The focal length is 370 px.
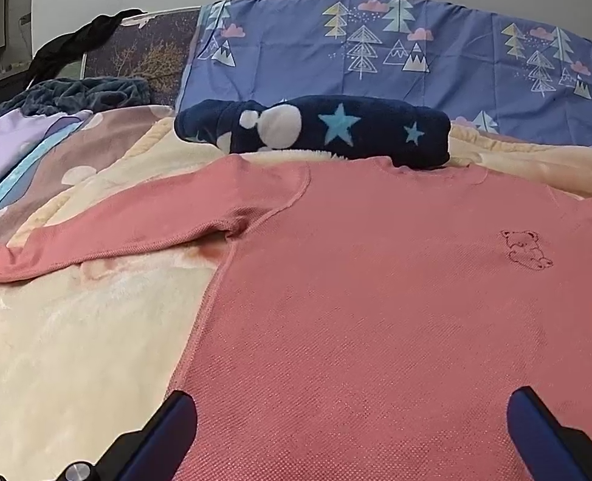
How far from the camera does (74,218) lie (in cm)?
38.7

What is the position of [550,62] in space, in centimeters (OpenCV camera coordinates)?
(82.1, -64.7, 95.4)

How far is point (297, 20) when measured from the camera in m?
1.061

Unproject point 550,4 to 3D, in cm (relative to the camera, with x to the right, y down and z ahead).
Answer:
(92.9, -98.7, 99.9)

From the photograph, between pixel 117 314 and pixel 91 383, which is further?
pixel 117 314

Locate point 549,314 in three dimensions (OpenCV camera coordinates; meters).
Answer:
(0.181, 0.050, 0.222)

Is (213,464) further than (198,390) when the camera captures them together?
No

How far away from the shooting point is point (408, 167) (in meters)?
0.470

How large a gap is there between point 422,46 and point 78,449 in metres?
1.226

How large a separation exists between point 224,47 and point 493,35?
0.871 m

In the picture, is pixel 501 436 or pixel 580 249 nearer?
pixel 501 436

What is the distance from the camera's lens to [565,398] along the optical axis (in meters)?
0.160

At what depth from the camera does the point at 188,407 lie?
10.6 centimetres

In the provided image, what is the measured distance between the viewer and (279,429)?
0.544 feet

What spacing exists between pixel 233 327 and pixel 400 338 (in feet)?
0.335

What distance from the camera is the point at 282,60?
3.522 feet

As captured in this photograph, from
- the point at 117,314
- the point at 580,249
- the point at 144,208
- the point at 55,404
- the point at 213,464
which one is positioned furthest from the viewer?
the point at 144,208

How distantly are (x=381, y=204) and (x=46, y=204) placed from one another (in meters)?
0.461

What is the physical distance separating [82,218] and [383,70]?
37.63 inches

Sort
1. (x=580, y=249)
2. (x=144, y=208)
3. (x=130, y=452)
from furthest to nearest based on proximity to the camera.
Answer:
(x=144, y=208) > (x=580, y=249) > (x=130, y=452)

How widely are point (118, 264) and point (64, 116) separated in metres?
0.692

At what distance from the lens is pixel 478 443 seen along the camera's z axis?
0.147m

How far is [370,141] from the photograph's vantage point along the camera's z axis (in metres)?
0.460
